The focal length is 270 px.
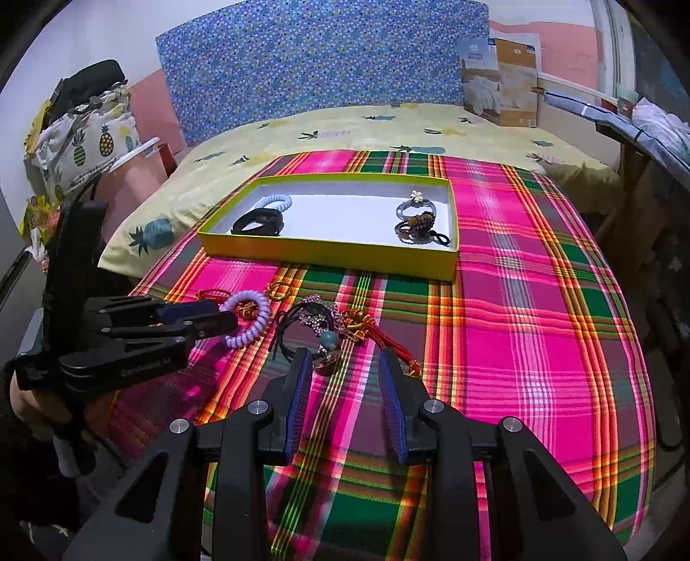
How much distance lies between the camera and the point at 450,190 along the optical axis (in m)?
0.28

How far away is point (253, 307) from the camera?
216 mm

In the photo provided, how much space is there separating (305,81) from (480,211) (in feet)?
4.52

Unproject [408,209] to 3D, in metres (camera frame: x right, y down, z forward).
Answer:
(0.079, -0.097, 0.306)

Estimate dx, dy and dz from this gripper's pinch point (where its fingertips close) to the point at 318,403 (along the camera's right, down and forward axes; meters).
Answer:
(-0.017, 0.037, 0.031)

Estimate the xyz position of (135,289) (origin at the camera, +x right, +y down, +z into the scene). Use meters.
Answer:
(-0.269, 0.000, 0.266)

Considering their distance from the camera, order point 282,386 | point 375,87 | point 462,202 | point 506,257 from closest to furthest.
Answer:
point 282,386, point 506,257, point 462,202, point 375,87

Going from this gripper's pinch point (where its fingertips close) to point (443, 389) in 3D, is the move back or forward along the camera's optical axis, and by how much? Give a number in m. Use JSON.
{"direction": "forward", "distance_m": 0.027}

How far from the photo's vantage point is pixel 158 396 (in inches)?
6.54

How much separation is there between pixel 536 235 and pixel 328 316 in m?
0.27

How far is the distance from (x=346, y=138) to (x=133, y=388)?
3.036 ft

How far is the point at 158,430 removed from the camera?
14.5cm

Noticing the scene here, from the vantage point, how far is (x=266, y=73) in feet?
3.42

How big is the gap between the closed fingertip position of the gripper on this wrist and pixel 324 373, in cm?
5.3

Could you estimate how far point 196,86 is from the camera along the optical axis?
992mm

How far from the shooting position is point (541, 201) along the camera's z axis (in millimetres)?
307

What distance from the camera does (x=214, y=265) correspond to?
278 millimetres

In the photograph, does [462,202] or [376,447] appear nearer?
[376,447]

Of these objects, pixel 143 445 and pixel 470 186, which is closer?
pixel 143 445

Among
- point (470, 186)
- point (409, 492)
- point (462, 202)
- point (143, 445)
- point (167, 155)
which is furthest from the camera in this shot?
point (167, 155)

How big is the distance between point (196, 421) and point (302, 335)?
0.11 metres

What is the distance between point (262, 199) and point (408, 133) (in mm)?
757

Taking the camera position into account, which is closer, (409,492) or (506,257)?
(409,492)

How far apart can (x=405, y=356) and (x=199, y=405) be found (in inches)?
6.05

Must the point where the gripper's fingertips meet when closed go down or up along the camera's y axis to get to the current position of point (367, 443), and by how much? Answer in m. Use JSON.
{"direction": "down", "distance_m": 0.054}

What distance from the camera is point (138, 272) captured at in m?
0.63

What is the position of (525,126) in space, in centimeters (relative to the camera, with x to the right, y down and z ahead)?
(100.6, -90.2, 100.1)
